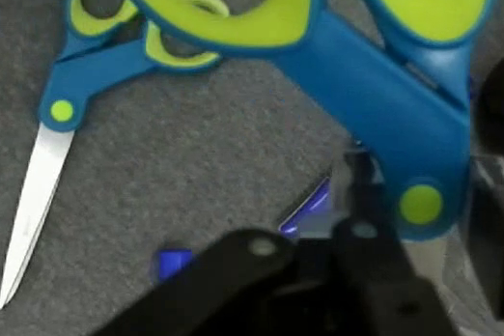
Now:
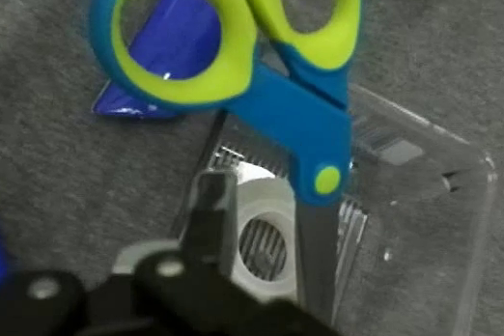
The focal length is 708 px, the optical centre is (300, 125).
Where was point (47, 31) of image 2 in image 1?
[267, 158]
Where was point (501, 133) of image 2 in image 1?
out of view
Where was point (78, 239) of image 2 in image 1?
hidden
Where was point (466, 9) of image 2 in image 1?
out of view
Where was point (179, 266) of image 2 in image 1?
on the gripper
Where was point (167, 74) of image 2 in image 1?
hidden
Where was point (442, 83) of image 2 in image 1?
out of view
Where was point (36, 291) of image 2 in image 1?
on the gripper
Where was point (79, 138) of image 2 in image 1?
hidden
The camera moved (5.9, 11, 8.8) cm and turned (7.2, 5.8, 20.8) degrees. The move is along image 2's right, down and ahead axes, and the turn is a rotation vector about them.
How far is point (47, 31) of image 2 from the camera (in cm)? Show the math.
Same point in image 1: (267, 158)
Lens distortion: small
Without the rotation = (267, 158) rotated by (-7.2, -5.8, -20.8) degrees = (226, 270)
Disparity in y = 270 - 31 = 239 px
Pixels from centre = 270 - 125 = 145 px
Depth = (focal length · move down - pixels from centre · move ahead) / disparity = (708 · 11 - 145 · 8.8) / 239 = (7788 - 1276) / 239 = 6512 / 239 = 27.2 cm
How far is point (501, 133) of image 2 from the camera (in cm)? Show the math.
Same point in image 1: out of view, so can't triangulate
Depth by eye ≈ 34.8 cm
